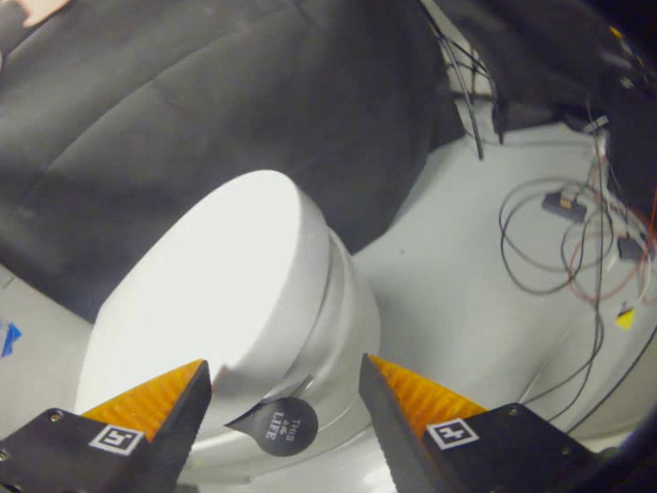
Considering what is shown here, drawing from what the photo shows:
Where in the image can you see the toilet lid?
(216, 287)

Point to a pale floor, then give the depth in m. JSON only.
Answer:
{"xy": [468, 277], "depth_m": 0.537}

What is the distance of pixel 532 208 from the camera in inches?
21.01

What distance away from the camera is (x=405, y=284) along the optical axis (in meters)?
0.624

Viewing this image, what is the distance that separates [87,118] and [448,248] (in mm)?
842

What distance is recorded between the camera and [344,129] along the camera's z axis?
62.1cm

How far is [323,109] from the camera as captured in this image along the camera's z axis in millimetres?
578

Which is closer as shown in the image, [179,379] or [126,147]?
[179,379]

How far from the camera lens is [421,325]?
0.526 metres

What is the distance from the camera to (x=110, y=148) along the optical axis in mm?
462

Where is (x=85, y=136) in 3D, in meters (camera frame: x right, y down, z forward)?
(-0.495, -0.276, 0.422)

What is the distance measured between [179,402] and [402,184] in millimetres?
780

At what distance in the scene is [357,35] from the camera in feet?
1.639

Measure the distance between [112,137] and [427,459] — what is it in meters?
0.693

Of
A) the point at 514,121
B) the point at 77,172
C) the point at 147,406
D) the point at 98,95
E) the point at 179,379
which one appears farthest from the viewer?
the point at 514,121

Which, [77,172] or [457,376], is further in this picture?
[77,172]

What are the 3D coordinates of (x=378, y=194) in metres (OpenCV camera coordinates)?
(0.130, -0.151, 0.746)

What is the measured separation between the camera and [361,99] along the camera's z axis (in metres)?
0.594

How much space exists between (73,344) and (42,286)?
0.482 m
